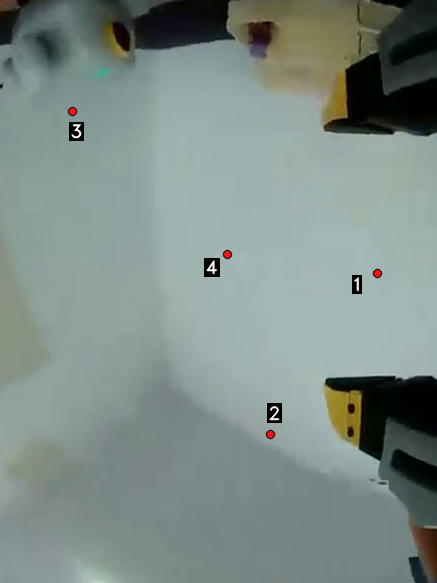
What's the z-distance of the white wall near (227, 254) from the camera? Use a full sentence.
The picture puts the white wall near (227, 254) at a depth of 780 millimetres.

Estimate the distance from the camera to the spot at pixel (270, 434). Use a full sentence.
The camera depth at the spot at pixel (270, 434) is 1215 millimetres.

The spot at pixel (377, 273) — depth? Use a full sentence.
The z-distance from the camera to the spot at pixel (377, 273) is 529 millimetres.

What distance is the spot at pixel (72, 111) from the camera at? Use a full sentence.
The spot at pixel (72, 111) appears at a camera distance of 428 millimetres.

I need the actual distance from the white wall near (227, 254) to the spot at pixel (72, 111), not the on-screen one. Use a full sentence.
The straight-line distance between the white wall near (227, 254) and the spot at pixel (72, 111) is 609 millimetres.

